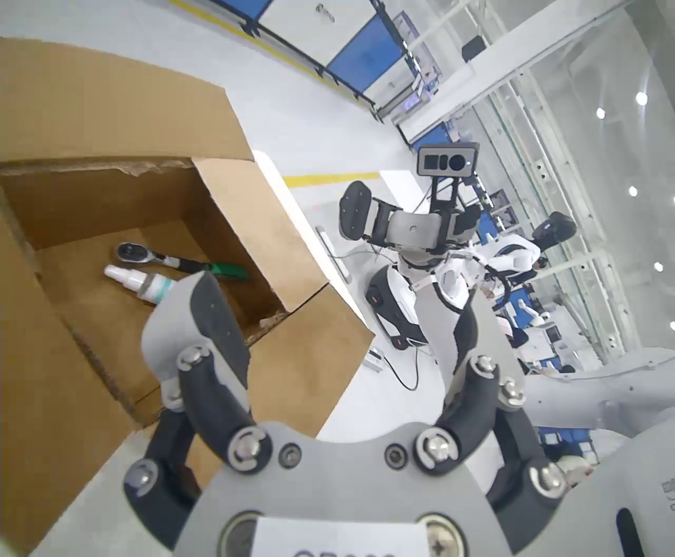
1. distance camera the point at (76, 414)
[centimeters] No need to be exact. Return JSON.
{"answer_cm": 16}
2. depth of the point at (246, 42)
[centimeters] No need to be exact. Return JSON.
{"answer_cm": 224}
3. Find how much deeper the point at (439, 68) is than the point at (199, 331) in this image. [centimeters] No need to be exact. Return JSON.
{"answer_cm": 501}
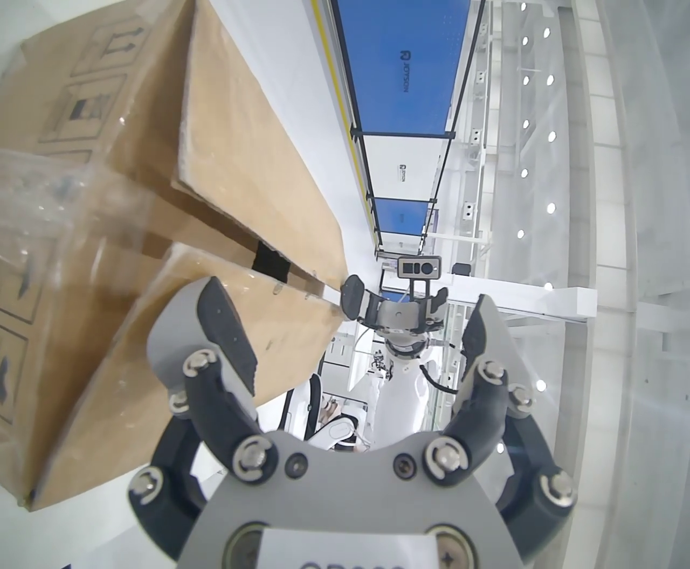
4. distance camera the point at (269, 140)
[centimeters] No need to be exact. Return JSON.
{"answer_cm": 17}
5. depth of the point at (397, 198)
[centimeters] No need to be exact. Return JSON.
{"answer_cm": 411}
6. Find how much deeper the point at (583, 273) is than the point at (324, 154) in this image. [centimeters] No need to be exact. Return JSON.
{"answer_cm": 242}
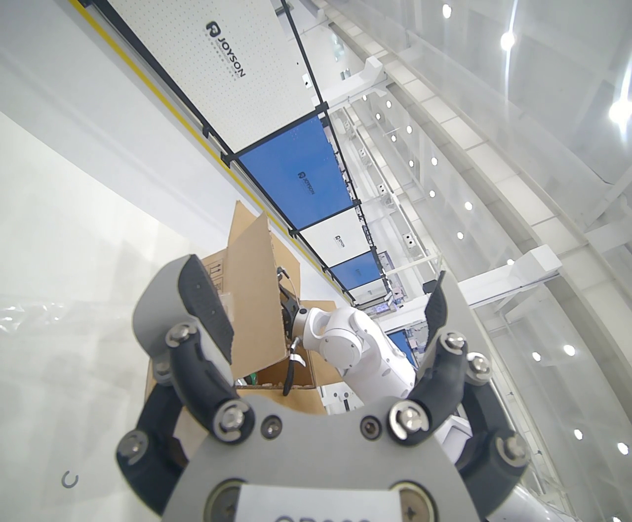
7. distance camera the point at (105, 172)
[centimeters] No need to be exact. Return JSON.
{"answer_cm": 113}
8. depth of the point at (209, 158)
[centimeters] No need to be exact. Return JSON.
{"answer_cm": 216}
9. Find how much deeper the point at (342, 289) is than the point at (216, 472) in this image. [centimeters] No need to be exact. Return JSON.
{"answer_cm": 562}
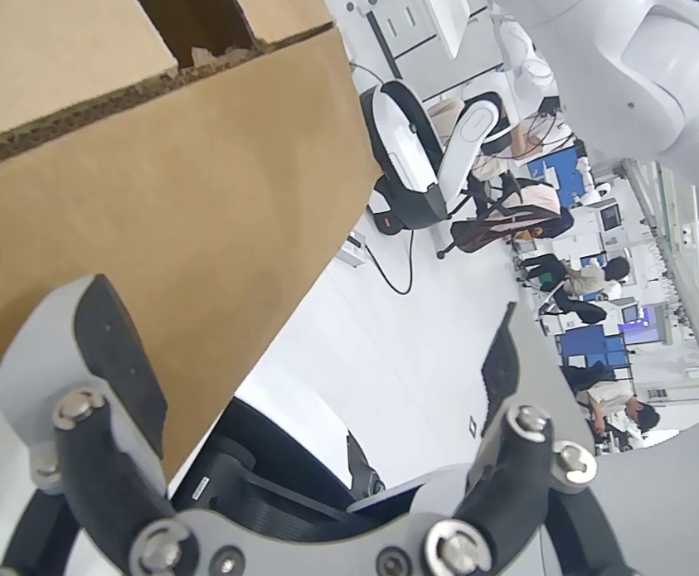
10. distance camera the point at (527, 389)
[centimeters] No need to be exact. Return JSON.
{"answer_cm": 9}
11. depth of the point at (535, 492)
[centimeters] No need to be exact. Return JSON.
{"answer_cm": 7}
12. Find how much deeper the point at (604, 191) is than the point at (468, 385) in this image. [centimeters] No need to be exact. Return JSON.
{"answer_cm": 214}
